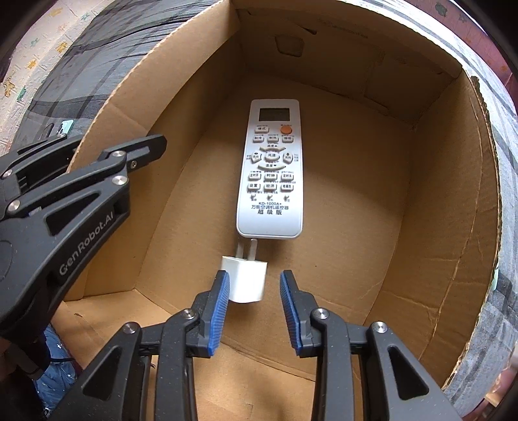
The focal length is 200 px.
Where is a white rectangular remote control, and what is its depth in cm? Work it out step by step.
Location: (270, 198)
Endpoints: (241, 168), (302, 169)
Span in the image = sqrt((302 - 241)^2 + (169 - 168)^2) = 61 px
Actual span ≈ 4.5 cm
Distance = focal length * actual span / span in the image = 200 * 4.5 / 61 = 14.8 cm
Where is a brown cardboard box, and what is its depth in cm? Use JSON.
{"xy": [398, 243], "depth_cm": 14.0}
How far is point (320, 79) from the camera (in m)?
0.16
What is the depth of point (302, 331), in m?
0.07
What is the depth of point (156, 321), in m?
0.14
